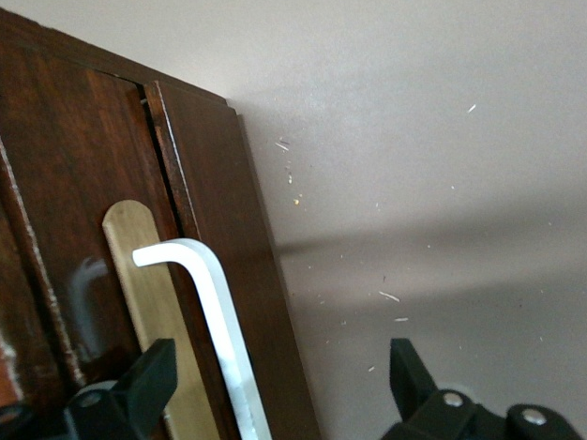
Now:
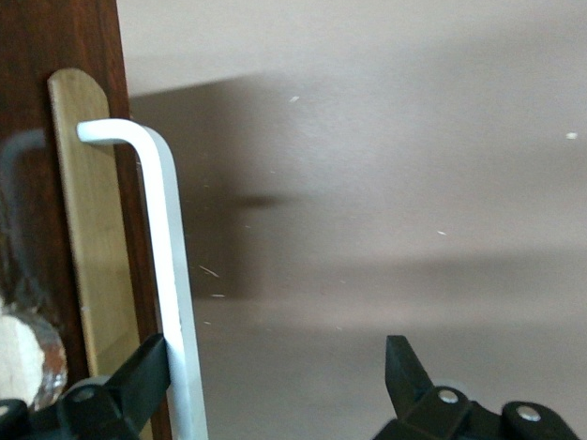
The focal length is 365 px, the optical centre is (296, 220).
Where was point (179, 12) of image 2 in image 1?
[334, 32]
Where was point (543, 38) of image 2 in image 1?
out of view
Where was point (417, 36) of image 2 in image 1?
out of view
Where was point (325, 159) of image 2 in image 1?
[517, 168]
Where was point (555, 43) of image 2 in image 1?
out of view
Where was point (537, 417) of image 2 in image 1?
on the gripper
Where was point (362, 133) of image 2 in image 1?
[559, 135]
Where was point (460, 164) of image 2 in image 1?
out of view
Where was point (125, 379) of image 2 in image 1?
on the gripper
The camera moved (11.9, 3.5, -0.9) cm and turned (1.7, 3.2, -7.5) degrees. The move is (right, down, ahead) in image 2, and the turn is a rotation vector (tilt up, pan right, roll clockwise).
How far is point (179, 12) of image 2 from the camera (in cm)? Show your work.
Same point in image 1: (334, 32)
Lens distortion: small
With the camera's turn undone = (334, 32) rotated by (-1.7, -3.2, 7.5) degrees = (336, 52)
Parallax in x = 336 - 179 = 157 px
Pixels from centre = 336 - 296 = 40 px
Depth = (focal length * move right - pixels from centre * move ahead) / parallax = (365 * 11.9 - 40 * (-0.9)) / 157 = (4343.5 - (-36)) / 157 = 4379.5 / 157 = 27.9 cm
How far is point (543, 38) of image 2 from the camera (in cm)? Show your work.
Same point in image 1: out of view, so can't triangulate
Depth by eye: about 22.9 cm
